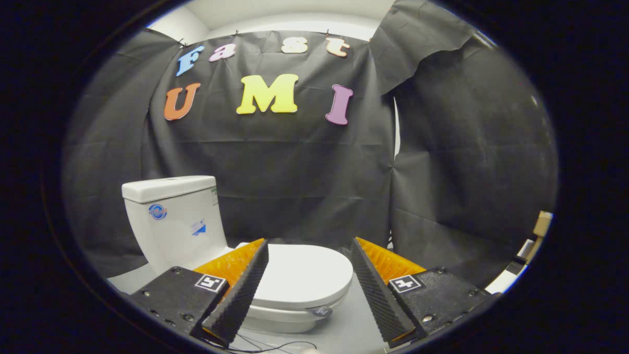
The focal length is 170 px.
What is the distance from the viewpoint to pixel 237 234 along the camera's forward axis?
1.121m

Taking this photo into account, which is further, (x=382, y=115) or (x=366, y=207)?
(x=366, y=207)

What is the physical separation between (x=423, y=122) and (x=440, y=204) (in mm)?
479

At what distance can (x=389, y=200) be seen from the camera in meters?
1.034

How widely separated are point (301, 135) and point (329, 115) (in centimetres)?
24.0

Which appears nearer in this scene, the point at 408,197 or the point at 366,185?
the point at 408,197

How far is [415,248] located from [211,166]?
139.3 cm

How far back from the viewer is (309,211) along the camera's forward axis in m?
1.158

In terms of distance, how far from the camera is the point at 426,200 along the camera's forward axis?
72.1cm

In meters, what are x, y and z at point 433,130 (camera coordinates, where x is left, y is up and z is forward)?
(-0.578, 0.257, 0.624)

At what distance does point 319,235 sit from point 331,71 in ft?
4.557

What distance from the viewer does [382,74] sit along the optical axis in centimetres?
87.2

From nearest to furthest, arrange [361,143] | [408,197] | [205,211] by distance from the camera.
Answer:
[205,211]
[408,197]
[361,143]

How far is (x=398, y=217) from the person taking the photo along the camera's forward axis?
3.078ft

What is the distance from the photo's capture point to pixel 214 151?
0.979 metres

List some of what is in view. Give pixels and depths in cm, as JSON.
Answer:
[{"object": "white ceramic toilet", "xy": [194, 231], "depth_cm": 40.5}]

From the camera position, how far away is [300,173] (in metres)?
1.101

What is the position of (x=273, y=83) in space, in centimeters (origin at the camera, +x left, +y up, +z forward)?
(27.2, 71.9, 93.9)
